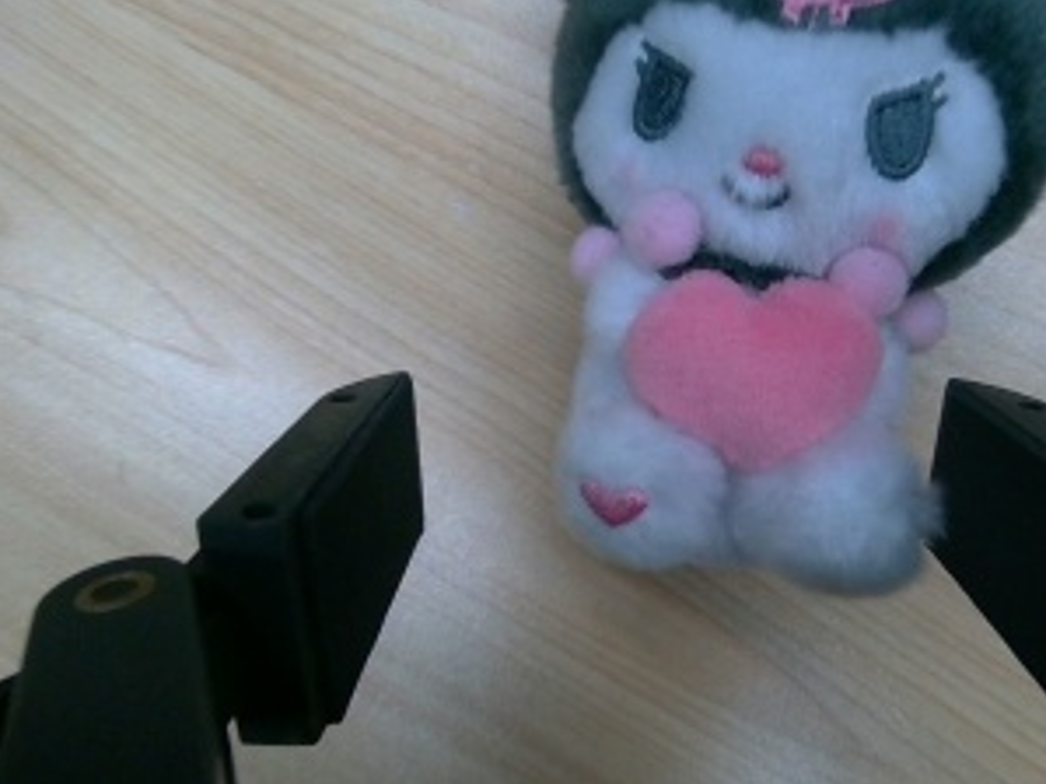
Grasp planning: width of the pink heart @ 753,365?
~0.026 m.
Please tell me the depth of the plush toy as seen from the camera.
~0.095 m.
